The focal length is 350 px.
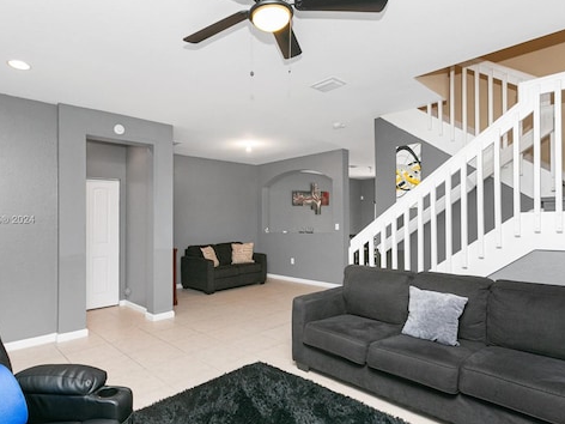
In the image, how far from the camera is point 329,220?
8.29 meters

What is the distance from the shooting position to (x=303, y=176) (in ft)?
29.2

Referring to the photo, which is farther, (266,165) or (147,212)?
(266,165)

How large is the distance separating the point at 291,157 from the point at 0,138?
514cm

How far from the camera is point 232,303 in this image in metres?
5.65

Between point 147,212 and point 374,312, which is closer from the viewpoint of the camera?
point 374,312

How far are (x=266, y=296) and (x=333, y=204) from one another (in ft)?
7.42

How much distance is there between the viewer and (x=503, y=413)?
2.10m

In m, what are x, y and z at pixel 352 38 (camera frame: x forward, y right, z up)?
(2.73, 0.52, 1.31)

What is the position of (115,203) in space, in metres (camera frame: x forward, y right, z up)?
(5.43, -2.66, 0.14)

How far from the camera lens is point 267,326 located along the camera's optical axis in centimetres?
446

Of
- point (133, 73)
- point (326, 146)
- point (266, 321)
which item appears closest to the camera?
point (133, 73)

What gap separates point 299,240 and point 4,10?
6164mm

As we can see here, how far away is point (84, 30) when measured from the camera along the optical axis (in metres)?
2.47

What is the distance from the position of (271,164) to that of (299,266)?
2424mm

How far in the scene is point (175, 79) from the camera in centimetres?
337

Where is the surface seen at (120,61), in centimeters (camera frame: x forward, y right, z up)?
(297, -140, 129)

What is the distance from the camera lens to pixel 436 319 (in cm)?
271

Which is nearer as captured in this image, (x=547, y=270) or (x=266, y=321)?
(x=547, y=270)

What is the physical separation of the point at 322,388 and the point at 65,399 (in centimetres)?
187

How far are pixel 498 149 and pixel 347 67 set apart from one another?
1.46m

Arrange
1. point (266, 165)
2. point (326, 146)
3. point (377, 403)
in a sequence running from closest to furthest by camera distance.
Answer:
1. point (377, 403)
2. point (326, 146)
3. point (266, 165)

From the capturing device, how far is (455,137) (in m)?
4.19
